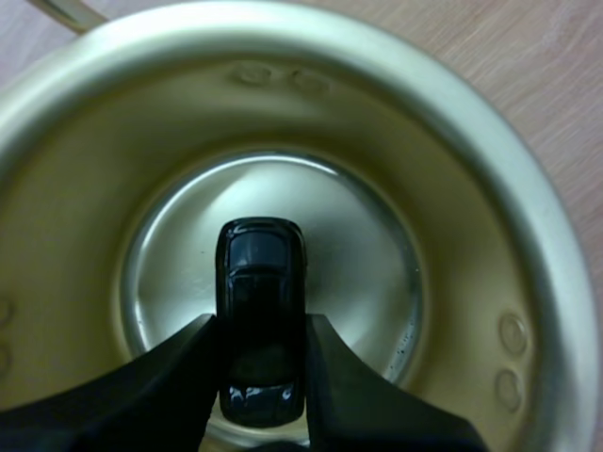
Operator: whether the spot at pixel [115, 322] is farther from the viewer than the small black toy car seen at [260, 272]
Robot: Yes
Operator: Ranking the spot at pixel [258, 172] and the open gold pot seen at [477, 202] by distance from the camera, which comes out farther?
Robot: spot at pixel [258, 172]
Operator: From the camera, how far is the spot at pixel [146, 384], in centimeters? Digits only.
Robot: 7.0
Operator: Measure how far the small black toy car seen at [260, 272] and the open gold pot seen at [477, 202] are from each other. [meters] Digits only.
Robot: 0.062
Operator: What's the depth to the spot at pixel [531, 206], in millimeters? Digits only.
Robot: 73
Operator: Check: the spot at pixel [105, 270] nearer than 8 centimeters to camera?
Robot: No
